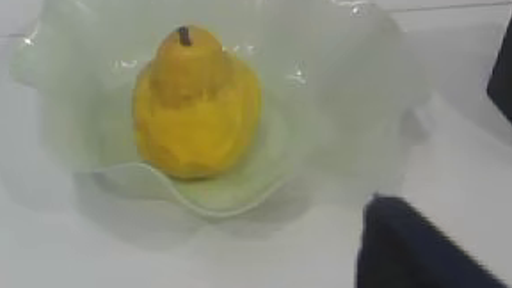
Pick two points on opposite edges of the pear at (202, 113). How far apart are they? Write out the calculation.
Physical size: about 6.9 cm
Edge pixels: (141, 71), (251, 147)
Apparent size = sqrt((251 - 141)^2 + (147 - 71)^2) = 134 px
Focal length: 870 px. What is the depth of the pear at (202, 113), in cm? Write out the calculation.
Depth = focal length * physical size / apparent size = 870 * 6.9 / 134 = 44.8 cm
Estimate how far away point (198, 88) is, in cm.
42.7
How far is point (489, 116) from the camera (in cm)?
52.0
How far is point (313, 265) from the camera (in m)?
0.426
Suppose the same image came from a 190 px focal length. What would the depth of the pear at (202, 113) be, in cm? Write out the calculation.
Depth = focal length * physical size / apparent size = 190 * 6.9 / 134 = 9.8 cm
